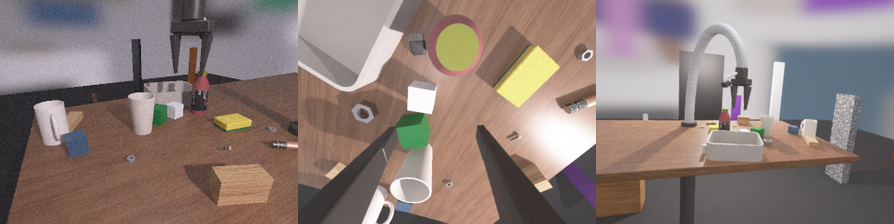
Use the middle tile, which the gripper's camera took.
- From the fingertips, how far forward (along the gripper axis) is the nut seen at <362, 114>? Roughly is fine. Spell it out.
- fourteen centimetres
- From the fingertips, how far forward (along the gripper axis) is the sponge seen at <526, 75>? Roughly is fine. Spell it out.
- twelve centimetres
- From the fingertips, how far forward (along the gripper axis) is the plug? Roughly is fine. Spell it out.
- thirteen centimetres
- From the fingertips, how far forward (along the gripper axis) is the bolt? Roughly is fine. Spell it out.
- thirteen centimetres
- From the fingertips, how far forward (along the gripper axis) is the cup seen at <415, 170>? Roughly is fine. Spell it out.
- five centimetres
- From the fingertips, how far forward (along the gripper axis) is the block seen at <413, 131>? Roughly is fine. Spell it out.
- nine centimetres
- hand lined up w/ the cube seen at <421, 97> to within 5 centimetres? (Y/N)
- Y
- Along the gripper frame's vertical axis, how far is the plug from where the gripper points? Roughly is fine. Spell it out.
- up: eight centimetres
